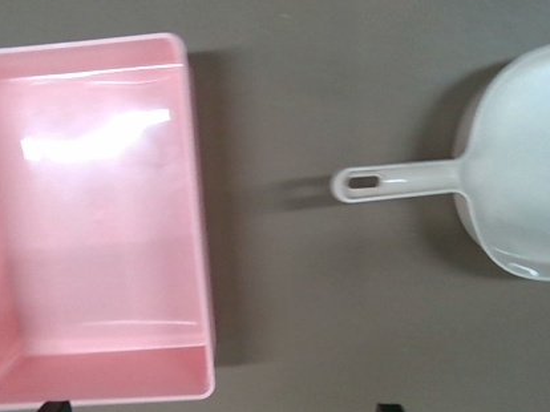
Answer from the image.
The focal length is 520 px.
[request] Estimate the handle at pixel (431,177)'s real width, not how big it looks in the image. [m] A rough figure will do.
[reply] Around 0.03 metres.
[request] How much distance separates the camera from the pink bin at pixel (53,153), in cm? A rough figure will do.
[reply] Around 54 centimetres.
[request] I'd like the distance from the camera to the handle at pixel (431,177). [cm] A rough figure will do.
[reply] Around 51 centimetres.
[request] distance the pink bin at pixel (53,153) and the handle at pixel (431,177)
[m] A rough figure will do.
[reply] Around 0.39 metres.
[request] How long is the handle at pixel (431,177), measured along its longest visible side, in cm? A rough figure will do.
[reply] Around 13 centimetres.
